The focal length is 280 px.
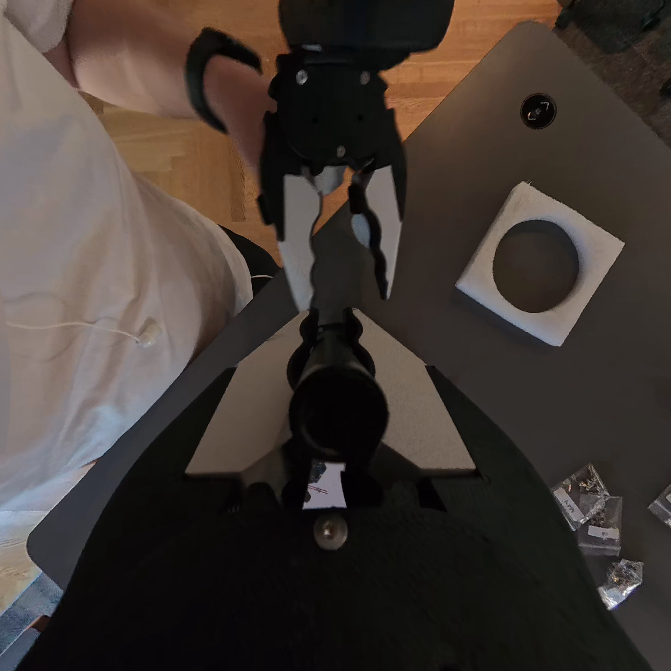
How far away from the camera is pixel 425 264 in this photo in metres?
0.286

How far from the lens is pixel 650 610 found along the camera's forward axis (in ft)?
0.947

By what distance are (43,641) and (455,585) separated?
0.063 m

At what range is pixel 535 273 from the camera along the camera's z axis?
11.20 inches

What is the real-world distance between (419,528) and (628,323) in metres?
0.368

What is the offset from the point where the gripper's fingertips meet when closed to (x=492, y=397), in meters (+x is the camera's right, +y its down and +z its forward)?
(0.162, 0.077, 0.135)

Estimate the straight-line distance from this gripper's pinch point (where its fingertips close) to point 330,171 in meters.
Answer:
0.128

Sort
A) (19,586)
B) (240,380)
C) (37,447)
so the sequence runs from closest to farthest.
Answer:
(240,380), (37,447), (19,586)

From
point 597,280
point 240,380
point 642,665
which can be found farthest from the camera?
point 597,280

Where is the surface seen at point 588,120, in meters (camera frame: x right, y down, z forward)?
(0.252, -0.214, 0.281)

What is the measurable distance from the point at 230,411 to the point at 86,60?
0.370 metres

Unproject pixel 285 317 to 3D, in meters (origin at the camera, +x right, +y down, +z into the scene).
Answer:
(-0.052, -0.018, 0.289)

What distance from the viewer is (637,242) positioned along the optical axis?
11.10 inches

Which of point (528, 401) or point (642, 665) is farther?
point (528, 401)

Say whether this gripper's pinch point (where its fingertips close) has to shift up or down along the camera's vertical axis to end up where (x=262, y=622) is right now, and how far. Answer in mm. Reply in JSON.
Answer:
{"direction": "down", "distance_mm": 54}

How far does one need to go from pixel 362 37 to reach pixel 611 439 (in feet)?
1.282

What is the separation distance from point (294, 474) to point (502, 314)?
0.261m

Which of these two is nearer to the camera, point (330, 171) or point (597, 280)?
point (330, 171)

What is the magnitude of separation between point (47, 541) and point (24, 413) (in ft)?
0.780

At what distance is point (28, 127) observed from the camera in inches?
5.91

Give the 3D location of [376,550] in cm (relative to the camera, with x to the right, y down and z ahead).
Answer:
(0.7, 3.6, 4.8)

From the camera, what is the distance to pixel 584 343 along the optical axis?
0.935 feet

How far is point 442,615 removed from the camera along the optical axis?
41 millimetres

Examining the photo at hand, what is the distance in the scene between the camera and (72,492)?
11.65 inches

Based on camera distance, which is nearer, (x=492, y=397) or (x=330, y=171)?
(x=330, y=171)

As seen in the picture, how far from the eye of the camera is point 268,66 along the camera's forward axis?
4.327 feet

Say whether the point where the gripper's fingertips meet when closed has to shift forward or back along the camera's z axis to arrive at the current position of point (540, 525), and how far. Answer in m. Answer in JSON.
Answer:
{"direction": "back", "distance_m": 0.099}
